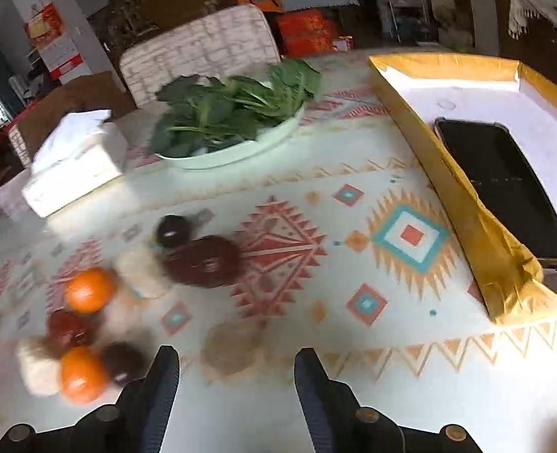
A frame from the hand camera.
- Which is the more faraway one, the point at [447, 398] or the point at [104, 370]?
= point at [104, 370]
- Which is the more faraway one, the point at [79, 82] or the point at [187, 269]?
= point at [79, 82]
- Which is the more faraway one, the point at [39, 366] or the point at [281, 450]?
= point at [39, 366]
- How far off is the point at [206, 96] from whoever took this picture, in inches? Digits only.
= 11.1
